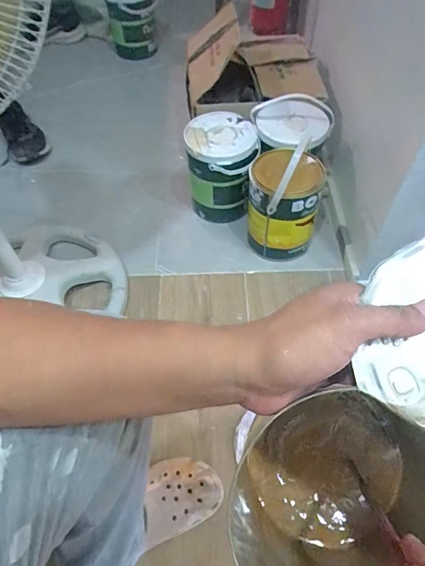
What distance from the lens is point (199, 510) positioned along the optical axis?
26.56 inches

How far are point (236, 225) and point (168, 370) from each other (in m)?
0.852

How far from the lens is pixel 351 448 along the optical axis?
0.446 meters

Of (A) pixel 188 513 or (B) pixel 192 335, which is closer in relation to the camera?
(B) pixel 192 335

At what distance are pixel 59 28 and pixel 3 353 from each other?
1.865m

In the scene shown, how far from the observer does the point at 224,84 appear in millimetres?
1196

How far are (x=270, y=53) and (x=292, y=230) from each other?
1.961 ft

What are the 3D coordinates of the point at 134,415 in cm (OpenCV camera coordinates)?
(-5.3, 8.9, 27.6)

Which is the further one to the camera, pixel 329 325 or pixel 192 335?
pixel 192 335

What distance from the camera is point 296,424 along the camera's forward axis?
0.464m

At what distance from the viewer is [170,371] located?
0.260 metres

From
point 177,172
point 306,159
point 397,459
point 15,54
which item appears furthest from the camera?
point 177,172

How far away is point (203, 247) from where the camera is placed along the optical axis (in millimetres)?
1055

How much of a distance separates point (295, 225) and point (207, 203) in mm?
261

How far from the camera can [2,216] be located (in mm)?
1104

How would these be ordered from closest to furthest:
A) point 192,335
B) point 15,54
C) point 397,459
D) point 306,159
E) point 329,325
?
point 329,325 → point 192,335 → point 397,459 → point 15,54 → point 306,159

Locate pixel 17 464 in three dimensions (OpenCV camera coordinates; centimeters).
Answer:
(-15.0, 14.0, 31.5)

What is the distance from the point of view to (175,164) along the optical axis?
1.210 meters

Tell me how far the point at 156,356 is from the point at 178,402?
36 mm

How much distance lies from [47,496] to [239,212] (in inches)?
34.03

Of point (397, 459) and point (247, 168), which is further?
point (247, 168)

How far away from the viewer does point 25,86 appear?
54.5cm

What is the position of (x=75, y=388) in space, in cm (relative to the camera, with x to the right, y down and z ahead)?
(-9.0, 6.9, 27.1)
